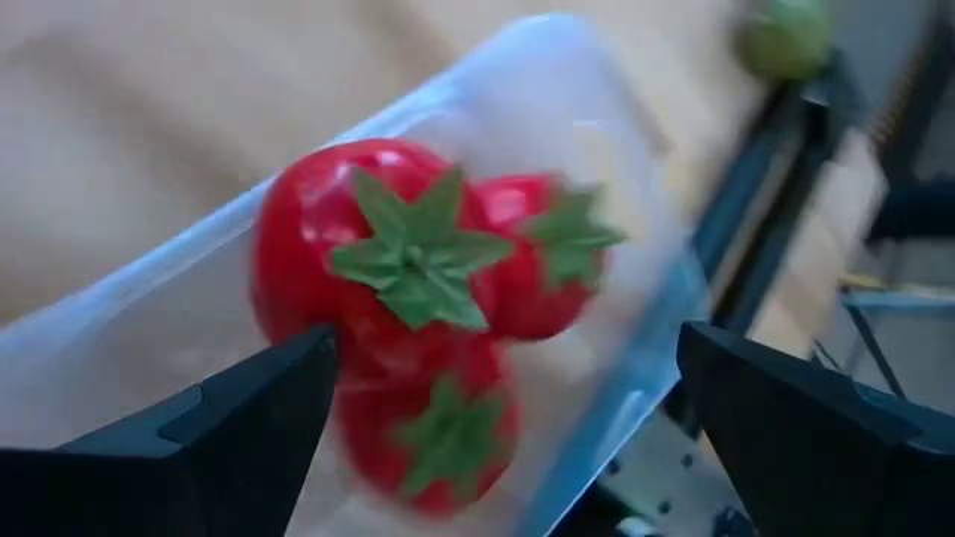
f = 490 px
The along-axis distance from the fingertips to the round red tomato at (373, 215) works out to three centimetres.
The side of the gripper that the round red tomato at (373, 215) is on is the left.
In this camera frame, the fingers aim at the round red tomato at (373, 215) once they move up.
